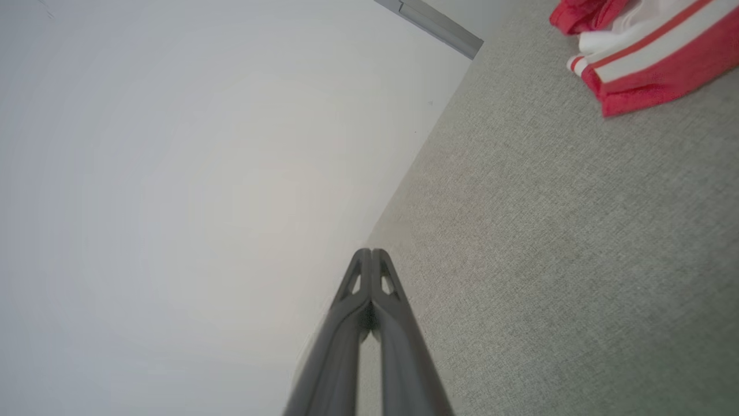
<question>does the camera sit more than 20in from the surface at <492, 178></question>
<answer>No.</answer>
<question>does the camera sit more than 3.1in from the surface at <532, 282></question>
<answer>Yes.</answer>
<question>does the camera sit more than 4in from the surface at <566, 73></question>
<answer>Yes.</answer>
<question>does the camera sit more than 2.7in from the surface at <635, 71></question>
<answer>Yes.</answer>
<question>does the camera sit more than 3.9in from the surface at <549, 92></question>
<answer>Yes.</answer>
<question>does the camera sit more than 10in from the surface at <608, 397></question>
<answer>No.</answer>
